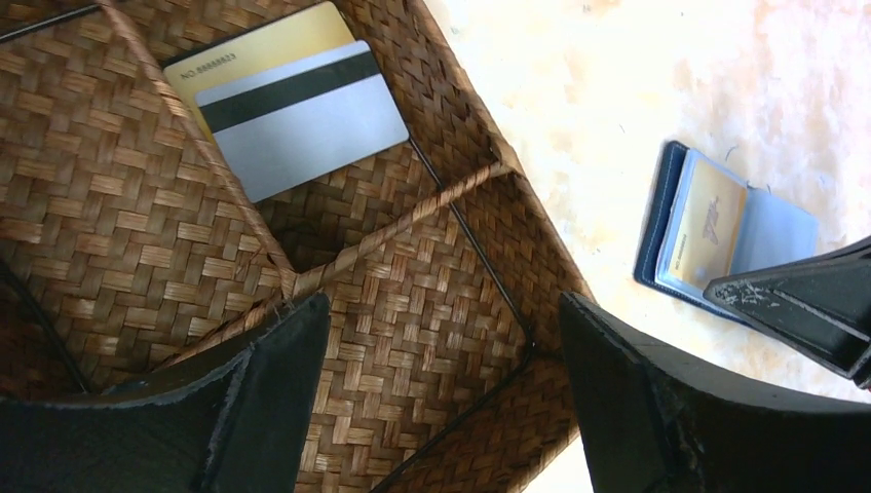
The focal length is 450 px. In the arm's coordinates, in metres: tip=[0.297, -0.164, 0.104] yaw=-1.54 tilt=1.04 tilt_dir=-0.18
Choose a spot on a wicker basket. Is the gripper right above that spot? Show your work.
Wicker basket: pixel (158, 264)
Going straight down, the gripper lands at: (387, 304)
Offset right in the picture ~ -0.105 m
Offset up in the picture ~ 0.017 m
Picture right, in the arm's axes = (cos(yaw), sin(yaw)) = (cos(-1.54), sin(-1.54)) = (0.031, -1.000)
Picture up, in the arm's axes = (-sin(yaw), cos(yaw)) = (1.000, 0.031)
Move = offset right * picture right + offset up * picture up = -0.105 * (0.031, -1.000) + 0.017 * (1.000, 0.031) = (0.014, 0.106) m
Target = tip + move = (0.297, -0.164) + (0.014, 0.106) = (0.311, -0.058) m
Distance to move = sqrt(0.014**2 + 0.106**2) = 0.107 m
Lined up (within 0.02 m)? 0.107 >= 0.02, so no
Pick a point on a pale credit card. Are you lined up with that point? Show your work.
Pale credit card: pixel (300, 118)
Going straight down, the gripper lands at: (387, 304)
Offset right in the picture ~ -0.047 m
Offset up in the picture ~ 0.088 m
Picture right, in the arm's axes = (cos(yaw), sin(yaw)) = (cos(-1.54), sin(-1.54)) = (0.031, -1.000)
Picture up, in the arm's axes = (-sin(yaw), cos(yaw)) = (1.000, 0.031)
Move = offset right * picture right + offset up * picture up = -0.047 * (0.031, -1.000) + 0.088 * (1.000, 0.031) = (0.087, 0.050) m
Target = tip + move = (0.297, -0.164) + (0.087, 0.050) = (0.384, -0.114) m
Distance to move = sqrt(0.087**2 + 0.050**2) = 0.100 m
Lined up (within 0.02 m)? 0.100 >= 0.02, so no
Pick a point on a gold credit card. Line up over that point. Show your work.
Gold credit card: pixel (712, 215)
Going straight down, the gripper lands at: (387, 304)
Offset right in the picture ~ 0.225 m
Offset up in the picture ~ 0.062 m
Picture right, in the arm's axes = (cos(yaw), sin(yaw)) = (cos(-1.54), sin(-1.54)) = (0.031, -1.000)
Picture up, in the arm's axes = (-sin(yaw), cos(yaw)) = (1.000, 0.031)
Move = offset right * picture right + offset up * picture up = 0.225 * (0.031, -1.000) + 0.062 * (1.000, 0.031) = (0.069, -0.223) m
Target = tip + move = (0.297, -0.164) + (0.069, -0.223) = (0.366, -0.387) m
Distance to move = sqrt(0.069**2 + (-0.223)**2) = 0.233 m
Already lined up (within 0.02 m)? 0.233 >= 0.02, so no
